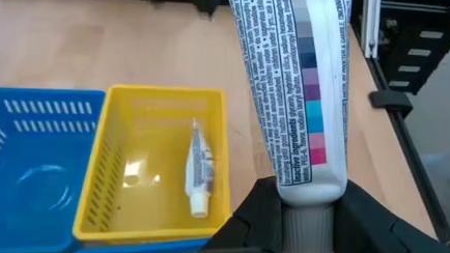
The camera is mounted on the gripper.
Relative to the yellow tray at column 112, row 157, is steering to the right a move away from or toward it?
away from

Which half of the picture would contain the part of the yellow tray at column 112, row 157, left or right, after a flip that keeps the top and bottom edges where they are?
right

